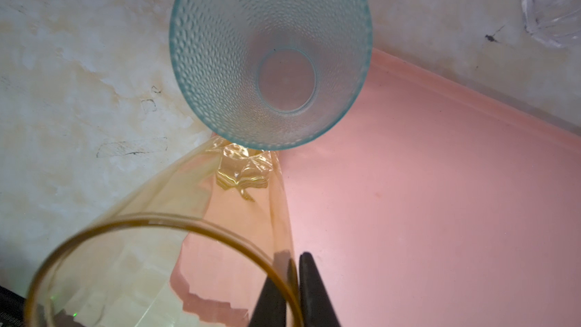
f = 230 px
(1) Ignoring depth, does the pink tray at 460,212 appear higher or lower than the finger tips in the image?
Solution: higher
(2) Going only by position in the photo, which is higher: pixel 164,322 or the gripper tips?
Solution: the gripper tips
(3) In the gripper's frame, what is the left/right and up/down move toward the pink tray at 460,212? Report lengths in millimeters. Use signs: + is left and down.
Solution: -153, 65
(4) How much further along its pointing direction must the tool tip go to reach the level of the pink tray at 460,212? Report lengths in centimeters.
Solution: 9.3
